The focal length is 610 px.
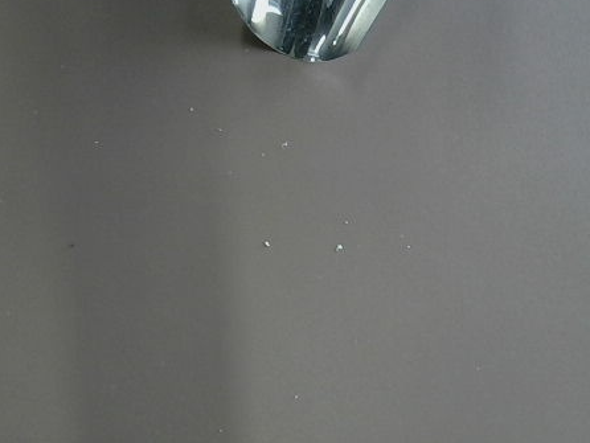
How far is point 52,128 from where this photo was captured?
338mm

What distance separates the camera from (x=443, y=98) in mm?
325

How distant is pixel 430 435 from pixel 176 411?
14.4cm

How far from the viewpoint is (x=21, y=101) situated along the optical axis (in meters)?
0.34

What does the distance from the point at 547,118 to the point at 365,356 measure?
0.17 meters

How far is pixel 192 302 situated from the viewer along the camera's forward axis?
13.63 inches

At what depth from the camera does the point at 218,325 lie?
1.139 ft

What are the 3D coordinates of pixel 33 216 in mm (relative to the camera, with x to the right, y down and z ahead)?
(-142, -3, 345)

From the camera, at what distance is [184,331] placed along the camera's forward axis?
0.35 m

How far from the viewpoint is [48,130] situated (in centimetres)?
33.8

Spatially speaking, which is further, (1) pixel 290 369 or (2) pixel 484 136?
(1) pixel 290 369

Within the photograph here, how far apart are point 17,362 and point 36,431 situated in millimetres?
41

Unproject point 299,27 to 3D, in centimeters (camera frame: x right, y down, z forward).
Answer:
(0.2, -10.0, 31.1)

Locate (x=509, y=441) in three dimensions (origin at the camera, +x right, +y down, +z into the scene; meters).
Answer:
(0.122, 0.125, 0.347)

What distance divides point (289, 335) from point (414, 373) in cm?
7.4

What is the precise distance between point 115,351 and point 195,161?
0.376 feet

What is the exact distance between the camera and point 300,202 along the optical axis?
33.6cm

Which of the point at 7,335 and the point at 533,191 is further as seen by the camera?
the point at 7,335

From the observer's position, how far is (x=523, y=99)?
32.2 cm

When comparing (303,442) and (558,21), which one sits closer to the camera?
(558,21)

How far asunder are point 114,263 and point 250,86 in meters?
0.12
